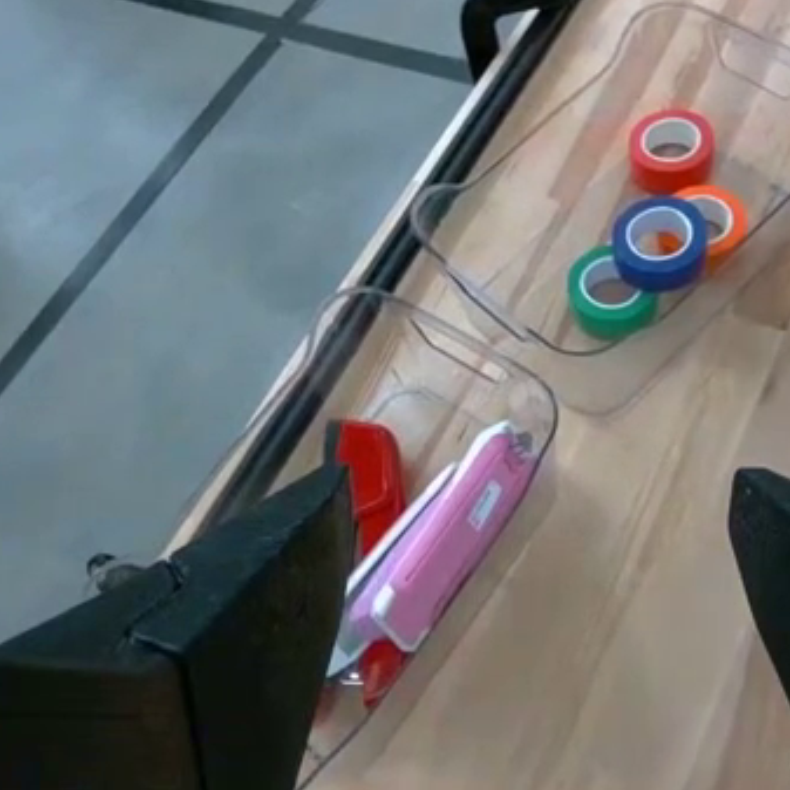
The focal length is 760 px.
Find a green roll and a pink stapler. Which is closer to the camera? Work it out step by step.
Green roll: pixel (615, 308), depth ≈ 50.5 cm
Pink stapler: pixel (437, 554), depth ≈ 38.7 cm
Comparison: 38.7 < 50.5
Closer: pink stapler
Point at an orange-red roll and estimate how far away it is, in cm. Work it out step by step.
Location: (666, 174)
Edges: (629, 152), (713, 152)
Span in pixels = 713 − 629 = 84 px
True span ≈ 6.1 cm
Distance from the camera = focal length × true span / span in pixels = 760 × 6.1 / 84 = 55.2 cm
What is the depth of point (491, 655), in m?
0.448
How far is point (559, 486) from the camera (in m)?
0.486
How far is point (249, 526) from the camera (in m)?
0.083
